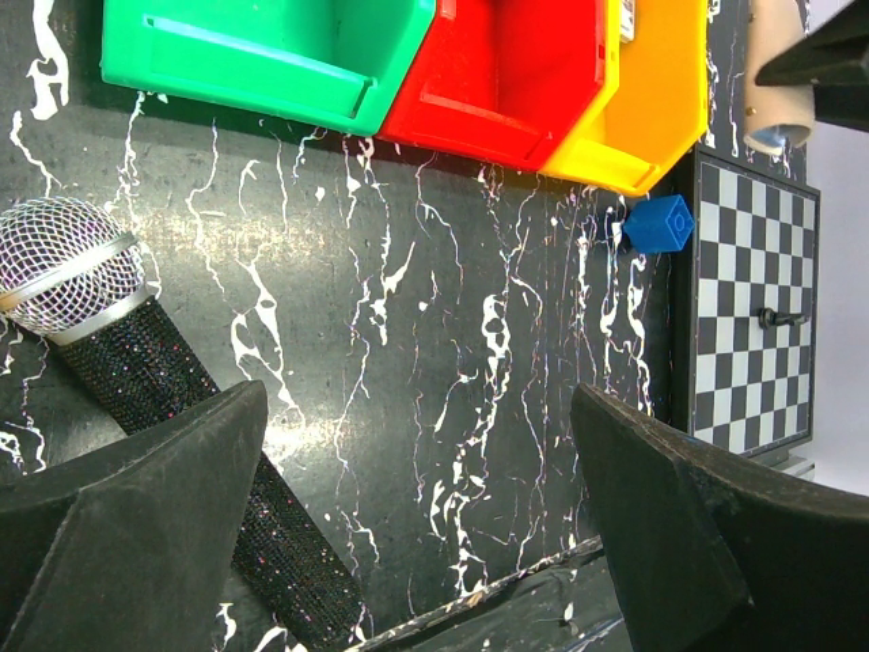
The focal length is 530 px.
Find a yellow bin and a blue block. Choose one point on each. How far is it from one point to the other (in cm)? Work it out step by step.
Yellow bin: pixel (644, 118), depth ≈ 40.0 cm
Blue block: pixel (659, 224), depth ≈ 41.8 cm
Offset across the image ≈ 7.9 cm
Depth offset = 41.8 - 40.0 = 1.8 cm
Distance = sqrt(offset across the image^2 + depth offset^2) = sqrt(7.9^2 + 1.8^2) = 8.1 cm
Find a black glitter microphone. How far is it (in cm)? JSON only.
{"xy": [74, 288], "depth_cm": 17.8}
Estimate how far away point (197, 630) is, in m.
0.10
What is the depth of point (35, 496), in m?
0.07
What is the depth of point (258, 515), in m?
0.24
